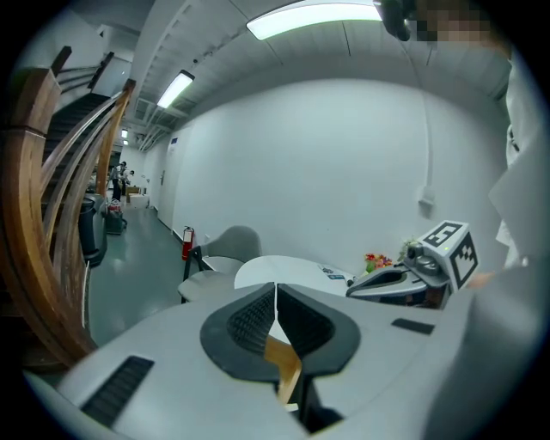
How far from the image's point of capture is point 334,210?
2.491 feet

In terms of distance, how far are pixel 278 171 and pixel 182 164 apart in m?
1.881

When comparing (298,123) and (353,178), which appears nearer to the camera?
(353,178)

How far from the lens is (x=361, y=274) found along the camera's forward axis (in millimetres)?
663

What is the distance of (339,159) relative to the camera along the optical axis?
732 millimetres

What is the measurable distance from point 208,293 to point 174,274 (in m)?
0.952

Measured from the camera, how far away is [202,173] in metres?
1.489

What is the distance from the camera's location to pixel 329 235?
2.548ft

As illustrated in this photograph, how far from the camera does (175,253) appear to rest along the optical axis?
63.78 inches

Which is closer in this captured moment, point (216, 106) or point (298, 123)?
point (298, 123)

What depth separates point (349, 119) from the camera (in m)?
0.677

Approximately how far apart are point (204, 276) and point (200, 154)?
1.584 meters

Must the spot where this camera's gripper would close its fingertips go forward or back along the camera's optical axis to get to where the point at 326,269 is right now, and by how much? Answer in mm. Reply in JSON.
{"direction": "forward", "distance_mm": 594}

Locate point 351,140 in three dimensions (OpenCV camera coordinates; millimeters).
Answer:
(499, -507, 685)

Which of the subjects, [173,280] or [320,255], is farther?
[173,280]

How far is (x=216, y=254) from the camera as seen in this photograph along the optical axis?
3.087 ft

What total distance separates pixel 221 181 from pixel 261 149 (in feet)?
1.820

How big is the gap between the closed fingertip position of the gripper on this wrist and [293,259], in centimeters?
68.9

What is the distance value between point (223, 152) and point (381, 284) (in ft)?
5.165

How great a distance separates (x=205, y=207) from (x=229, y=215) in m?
0.451

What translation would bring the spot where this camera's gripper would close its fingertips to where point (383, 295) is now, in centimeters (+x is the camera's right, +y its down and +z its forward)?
(12.4, 3.8, 0.5)

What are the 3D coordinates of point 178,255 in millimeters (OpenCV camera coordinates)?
(-1371, 524, 1578)

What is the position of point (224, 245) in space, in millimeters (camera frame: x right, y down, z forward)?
(-383, 204, 961)

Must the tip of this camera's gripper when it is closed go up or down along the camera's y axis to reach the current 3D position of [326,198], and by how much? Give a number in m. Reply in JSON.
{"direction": "up", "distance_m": 0.188}

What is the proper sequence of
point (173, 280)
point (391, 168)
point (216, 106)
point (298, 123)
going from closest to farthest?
point (391, 168)
point (298, 123)
point (173, 280)
point (216, 106)

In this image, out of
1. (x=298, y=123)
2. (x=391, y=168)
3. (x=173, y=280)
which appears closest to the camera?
(x=391, y=168)

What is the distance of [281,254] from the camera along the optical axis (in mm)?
943
